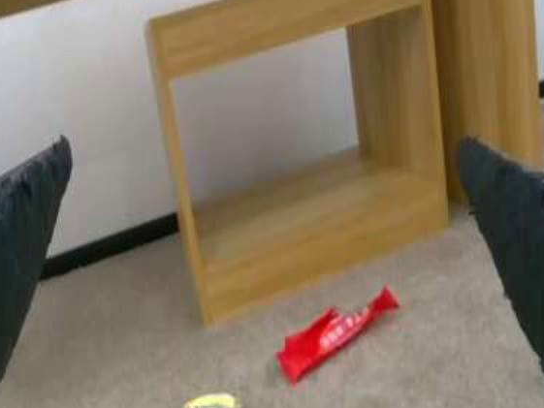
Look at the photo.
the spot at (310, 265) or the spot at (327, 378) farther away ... the spot at (310, 265)
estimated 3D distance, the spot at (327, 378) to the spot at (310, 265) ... 0.26 m
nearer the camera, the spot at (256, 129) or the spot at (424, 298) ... the spot at (424, 298)
